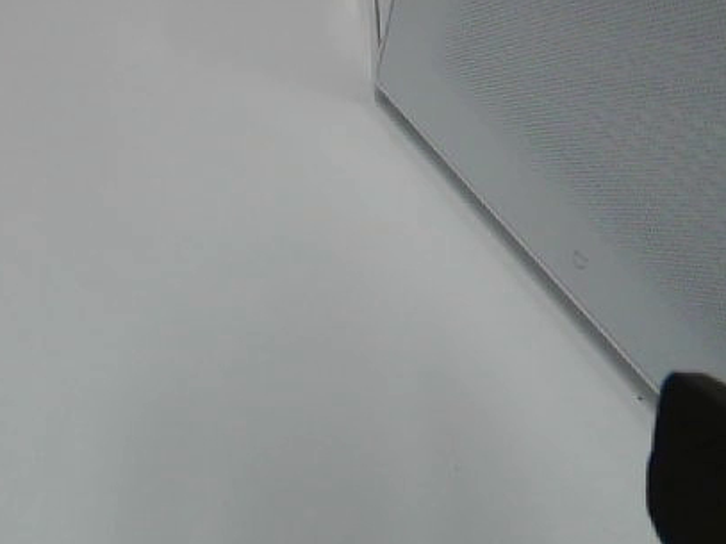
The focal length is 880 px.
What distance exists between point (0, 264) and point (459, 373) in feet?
0.669

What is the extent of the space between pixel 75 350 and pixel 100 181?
0.318 ft

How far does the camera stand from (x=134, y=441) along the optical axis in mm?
337

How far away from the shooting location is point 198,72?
0.478m

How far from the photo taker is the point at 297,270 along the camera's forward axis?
398mm

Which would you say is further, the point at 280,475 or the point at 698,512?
the point at 280,475

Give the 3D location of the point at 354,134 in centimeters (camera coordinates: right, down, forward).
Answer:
(-0.5, -7.2, 46.1)

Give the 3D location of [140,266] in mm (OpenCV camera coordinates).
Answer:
(-100, -2, 388)

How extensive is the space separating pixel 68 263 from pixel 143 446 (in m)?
0.098

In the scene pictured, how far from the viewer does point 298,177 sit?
43.6 cm

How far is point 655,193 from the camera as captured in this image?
35.2 cm

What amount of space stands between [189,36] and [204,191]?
125 millimetres

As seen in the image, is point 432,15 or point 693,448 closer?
point 693,448

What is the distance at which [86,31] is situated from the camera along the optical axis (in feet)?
1.604

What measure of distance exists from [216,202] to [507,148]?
5.54 inches

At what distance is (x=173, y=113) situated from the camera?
1.492 feet

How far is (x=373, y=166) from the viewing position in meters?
0.447

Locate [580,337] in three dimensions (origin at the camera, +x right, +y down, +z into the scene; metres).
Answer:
(0.094, 0.028, 0.394)

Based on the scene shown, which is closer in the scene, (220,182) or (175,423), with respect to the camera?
(175,423)

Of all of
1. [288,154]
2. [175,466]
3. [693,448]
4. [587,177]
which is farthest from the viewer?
[288,154]

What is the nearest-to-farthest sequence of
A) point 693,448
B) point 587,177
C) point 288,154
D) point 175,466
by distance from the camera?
point 693,448 < point 175,466 < point 587,177 < point 288,154

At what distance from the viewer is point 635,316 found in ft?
1.282

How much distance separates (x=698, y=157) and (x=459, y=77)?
0.456ft
